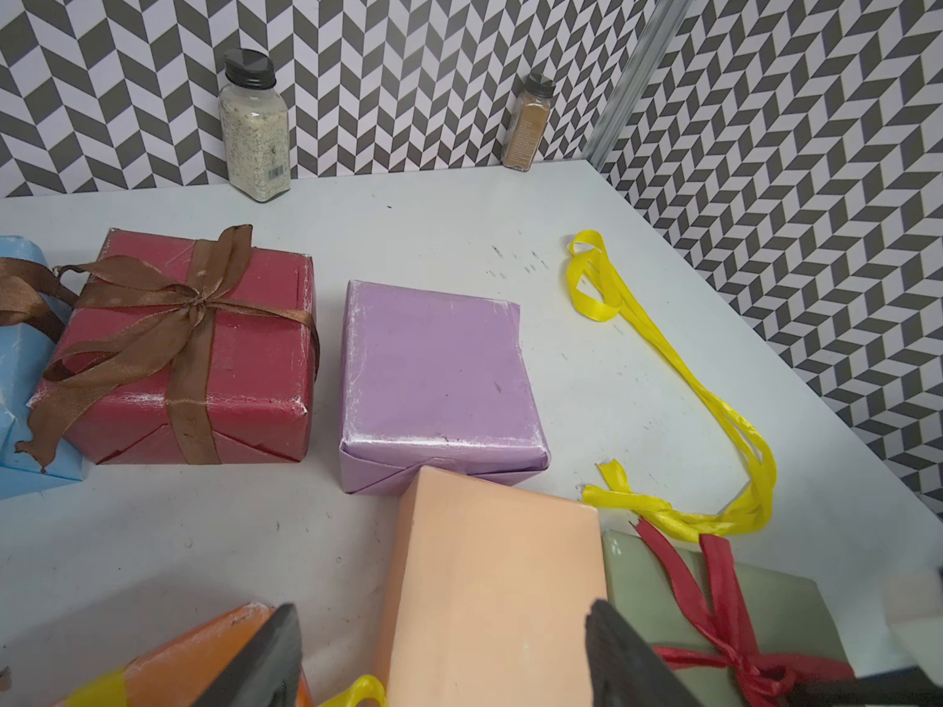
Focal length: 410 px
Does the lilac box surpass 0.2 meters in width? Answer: no
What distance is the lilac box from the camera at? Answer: 0.275 meters
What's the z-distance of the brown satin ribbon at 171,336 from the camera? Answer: 0.246 meters
